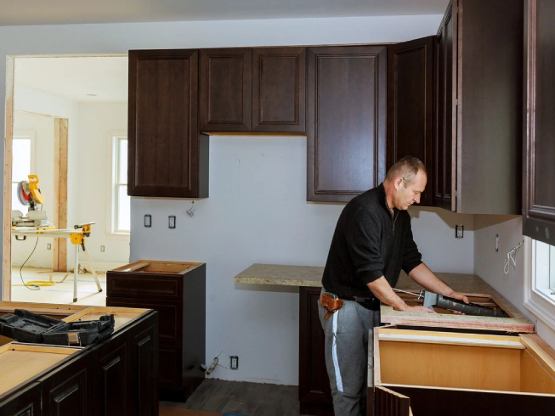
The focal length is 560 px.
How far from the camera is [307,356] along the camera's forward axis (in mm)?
3624

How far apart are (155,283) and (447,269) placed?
6.67ft

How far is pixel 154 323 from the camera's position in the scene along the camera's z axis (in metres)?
2.74

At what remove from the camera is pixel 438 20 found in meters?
3.95

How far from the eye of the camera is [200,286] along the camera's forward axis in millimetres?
4107

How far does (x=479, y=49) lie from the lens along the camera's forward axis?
2.39m

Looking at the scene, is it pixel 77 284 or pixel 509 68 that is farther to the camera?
pixel 77 284

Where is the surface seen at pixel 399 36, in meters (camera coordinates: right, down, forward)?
(0.86, -1.22, 3.98)

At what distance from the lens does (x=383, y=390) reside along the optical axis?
1511mm

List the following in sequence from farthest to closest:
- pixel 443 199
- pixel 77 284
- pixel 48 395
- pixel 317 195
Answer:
1. pixel 77 284
2. pixel 317 195
3. pixel 443 199
4. pixel 48 395

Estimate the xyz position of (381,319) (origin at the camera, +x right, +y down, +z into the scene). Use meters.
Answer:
(0.44, 0.48, 2.39)

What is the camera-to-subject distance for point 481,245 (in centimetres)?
358

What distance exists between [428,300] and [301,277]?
1100 millimetres

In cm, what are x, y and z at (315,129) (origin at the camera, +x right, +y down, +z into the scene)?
(26, -53, 376)

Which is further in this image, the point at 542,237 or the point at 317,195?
the point at 317,195

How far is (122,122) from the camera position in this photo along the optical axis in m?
8.45

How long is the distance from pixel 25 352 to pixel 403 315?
1538 millimetres

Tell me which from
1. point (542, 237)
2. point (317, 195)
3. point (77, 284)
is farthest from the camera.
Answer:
point (77, 284)

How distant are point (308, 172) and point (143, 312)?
1.59m

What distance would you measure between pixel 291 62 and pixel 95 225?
18.6 feet

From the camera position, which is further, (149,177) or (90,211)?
(90,211)

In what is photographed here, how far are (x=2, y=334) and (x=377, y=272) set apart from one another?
1.60m

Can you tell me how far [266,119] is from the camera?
3829 mm
